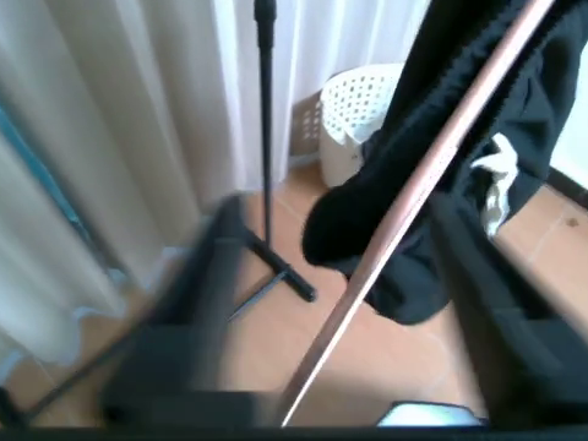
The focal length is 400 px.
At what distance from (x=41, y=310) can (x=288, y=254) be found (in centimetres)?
68.5

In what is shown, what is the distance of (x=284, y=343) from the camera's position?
45.07 inches

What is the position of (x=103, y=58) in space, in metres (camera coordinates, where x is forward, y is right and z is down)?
(0.696, -0.325, -0.278)

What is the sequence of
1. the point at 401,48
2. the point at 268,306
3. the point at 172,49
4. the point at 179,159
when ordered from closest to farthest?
the point at 172,49
the point at 179,159
the point at 268,306
the point at 401,48

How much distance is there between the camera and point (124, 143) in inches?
34.63

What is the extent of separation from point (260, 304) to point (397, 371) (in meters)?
0.44

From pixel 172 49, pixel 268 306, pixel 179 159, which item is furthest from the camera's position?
pixel 268 306

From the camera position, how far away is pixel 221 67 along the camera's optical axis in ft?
2.81

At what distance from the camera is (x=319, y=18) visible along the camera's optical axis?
3.407 feet

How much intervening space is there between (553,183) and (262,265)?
1.15 metres

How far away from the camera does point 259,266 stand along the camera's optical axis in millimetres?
1278

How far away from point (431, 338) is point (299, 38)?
3.020 feet

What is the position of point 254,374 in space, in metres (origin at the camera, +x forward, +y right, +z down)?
(1.094, -0.108, 0.419)

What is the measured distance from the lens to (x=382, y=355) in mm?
1135

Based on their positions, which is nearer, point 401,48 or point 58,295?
point 58,295

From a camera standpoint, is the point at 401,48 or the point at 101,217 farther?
the point at 401,48

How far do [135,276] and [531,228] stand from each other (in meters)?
1.33

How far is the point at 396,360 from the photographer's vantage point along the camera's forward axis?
1127 millimetres

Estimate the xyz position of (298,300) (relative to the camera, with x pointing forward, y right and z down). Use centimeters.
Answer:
(122.0, 1.4, 24.4)

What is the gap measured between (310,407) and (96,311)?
65.8 cm

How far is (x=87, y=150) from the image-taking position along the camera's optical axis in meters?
0.79

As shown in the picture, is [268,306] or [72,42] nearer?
[72,42]

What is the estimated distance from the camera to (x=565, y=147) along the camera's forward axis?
141.7cm
